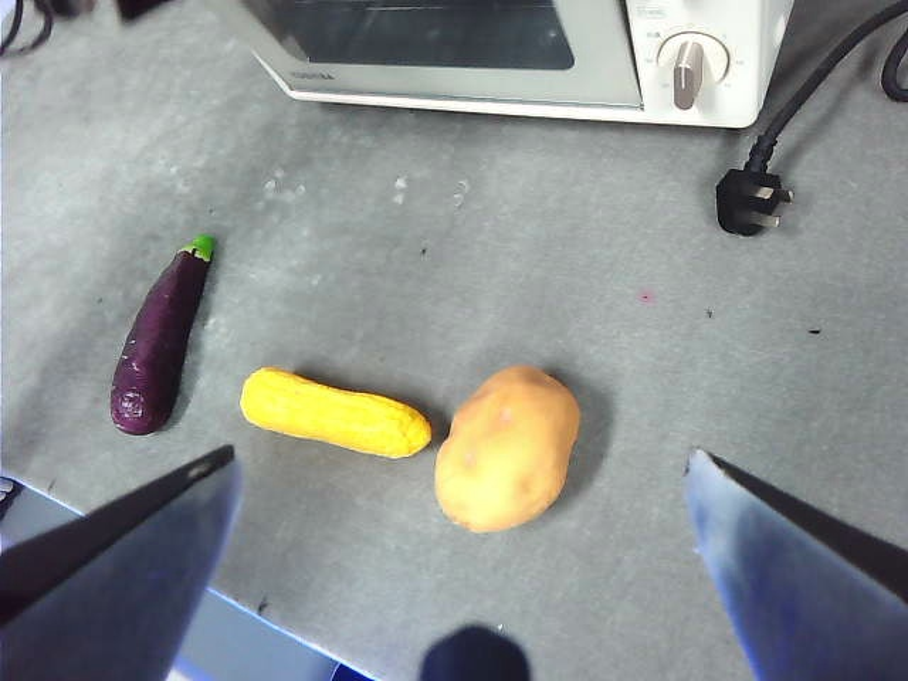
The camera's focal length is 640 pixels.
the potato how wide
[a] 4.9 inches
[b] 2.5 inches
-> b
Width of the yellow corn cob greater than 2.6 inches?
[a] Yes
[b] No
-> b
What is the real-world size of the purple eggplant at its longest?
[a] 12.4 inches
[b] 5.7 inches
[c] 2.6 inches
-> b
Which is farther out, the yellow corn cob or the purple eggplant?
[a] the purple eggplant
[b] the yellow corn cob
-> a
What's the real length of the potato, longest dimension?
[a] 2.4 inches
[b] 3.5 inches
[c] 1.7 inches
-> b
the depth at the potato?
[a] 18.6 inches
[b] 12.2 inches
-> b
